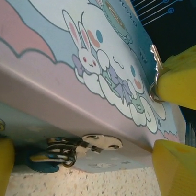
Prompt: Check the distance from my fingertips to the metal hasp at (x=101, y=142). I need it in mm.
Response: roughly 16 mm

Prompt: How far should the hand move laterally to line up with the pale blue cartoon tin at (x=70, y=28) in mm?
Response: 5 mm to the left

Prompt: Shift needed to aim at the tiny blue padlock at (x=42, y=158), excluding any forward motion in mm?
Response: 20 mm to the left, 4 mm down

